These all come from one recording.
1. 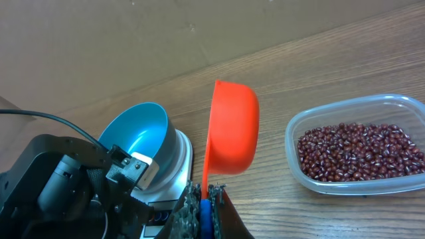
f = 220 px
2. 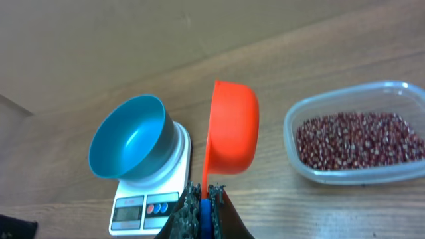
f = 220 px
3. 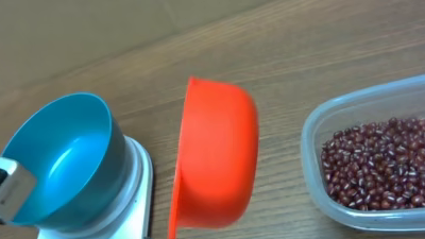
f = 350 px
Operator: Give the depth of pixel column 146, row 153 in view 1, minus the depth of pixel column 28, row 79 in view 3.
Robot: -252 millimetres
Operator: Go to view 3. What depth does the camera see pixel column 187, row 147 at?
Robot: About 107 millimetres
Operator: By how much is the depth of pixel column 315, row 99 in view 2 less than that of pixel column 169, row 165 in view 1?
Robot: 86 millimetres
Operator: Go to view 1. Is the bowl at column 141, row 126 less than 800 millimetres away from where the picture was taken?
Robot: Yes
